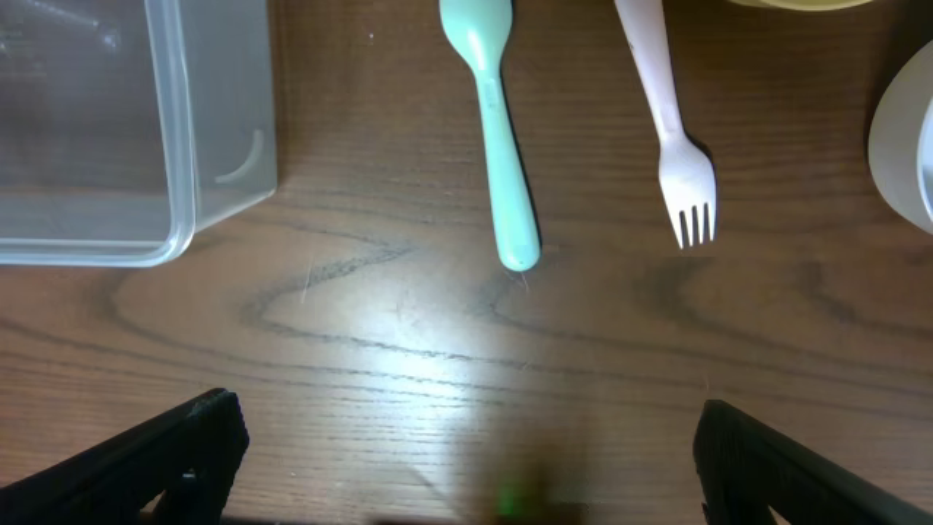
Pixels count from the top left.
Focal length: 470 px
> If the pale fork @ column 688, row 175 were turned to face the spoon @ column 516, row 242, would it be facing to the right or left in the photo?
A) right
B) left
B
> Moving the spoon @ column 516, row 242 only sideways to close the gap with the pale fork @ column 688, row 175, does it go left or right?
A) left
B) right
B
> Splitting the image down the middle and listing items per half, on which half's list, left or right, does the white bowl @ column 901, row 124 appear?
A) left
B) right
B
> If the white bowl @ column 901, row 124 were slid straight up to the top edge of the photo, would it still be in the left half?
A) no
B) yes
A
